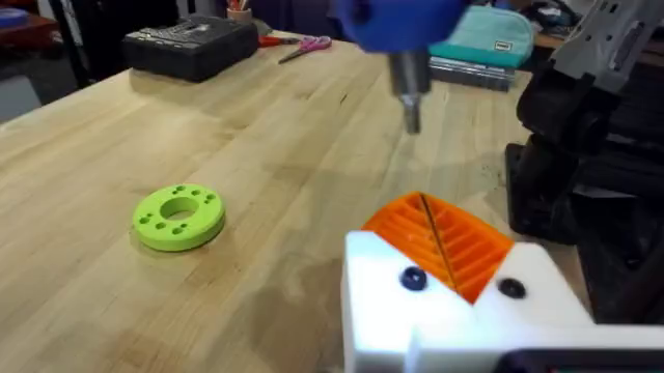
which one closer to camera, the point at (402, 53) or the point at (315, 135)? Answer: The point at (402, 53), it seems.
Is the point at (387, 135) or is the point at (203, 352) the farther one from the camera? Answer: The point at (387, 135) is further away.
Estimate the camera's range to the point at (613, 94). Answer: I'd say 36.9 cm.
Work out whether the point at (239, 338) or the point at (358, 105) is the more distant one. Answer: I'd go with the point at (358, 105).
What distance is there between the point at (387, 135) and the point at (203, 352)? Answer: Around 40.9 cm, point to point.
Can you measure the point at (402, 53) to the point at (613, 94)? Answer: Best guess: 38.2 cm.
